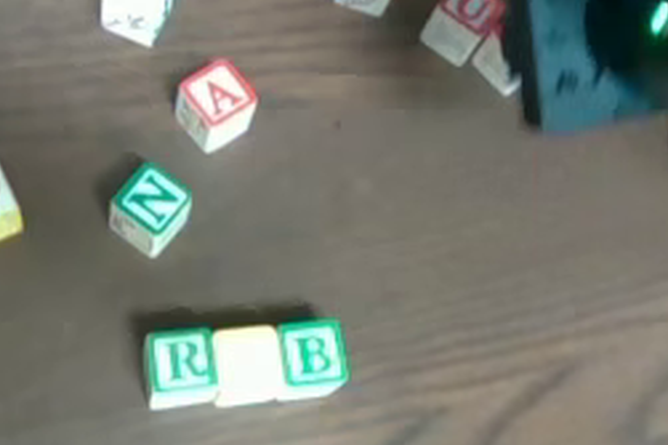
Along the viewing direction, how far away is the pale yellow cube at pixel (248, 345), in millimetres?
Approximately 397 millimetres.

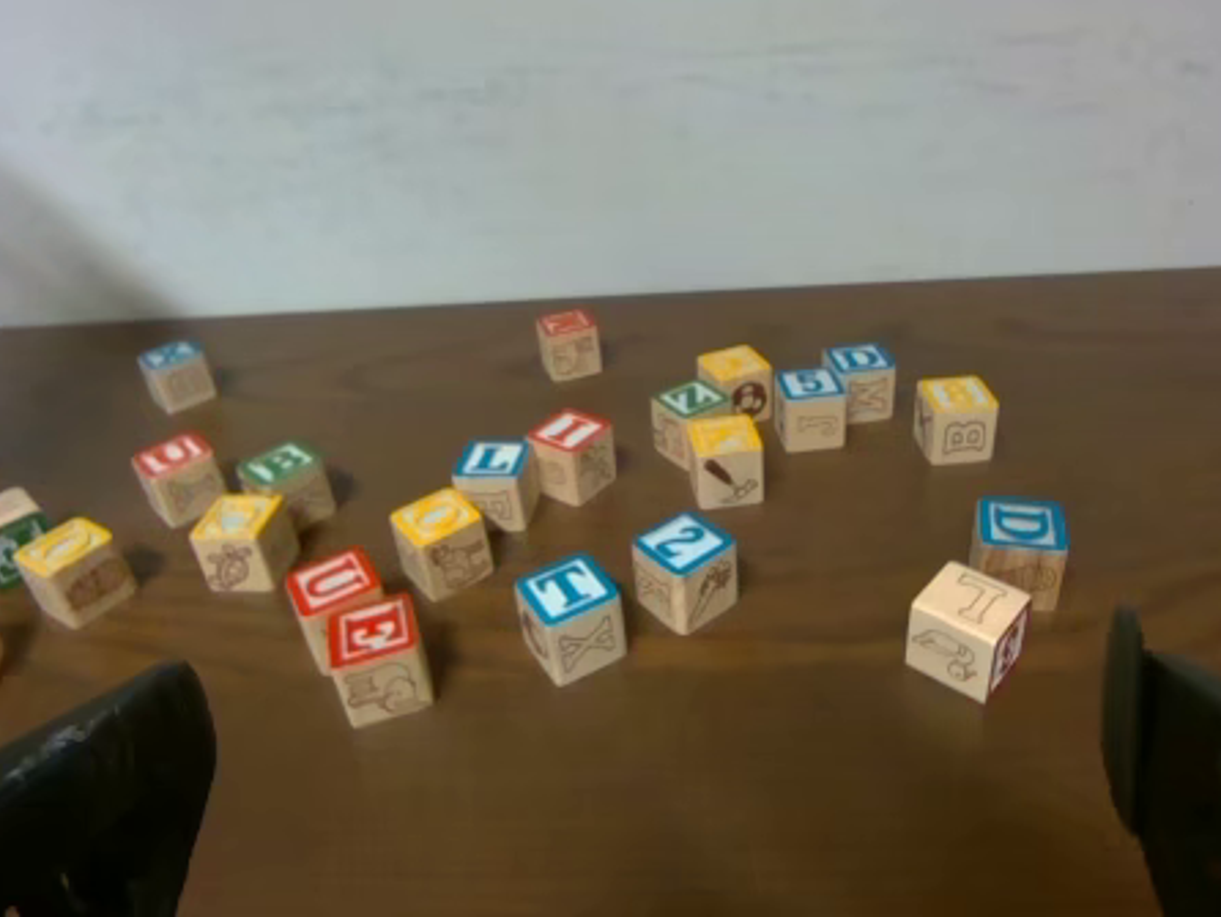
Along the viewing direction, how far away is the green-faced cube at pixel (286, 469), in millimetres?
Approximately 407 millimetres.

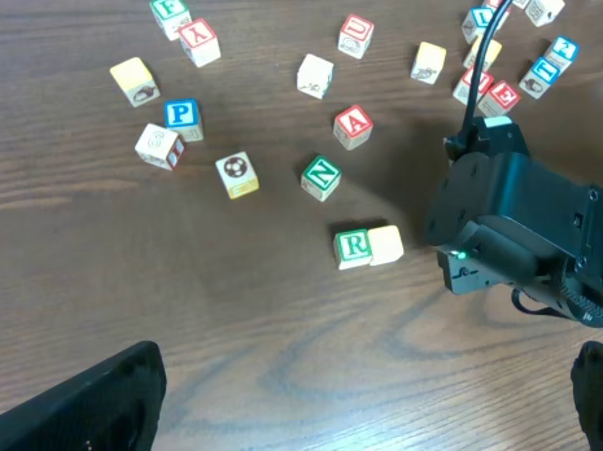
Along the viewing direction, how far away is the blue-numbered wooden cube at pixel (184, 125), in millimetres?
Approximately 401 millimetres.

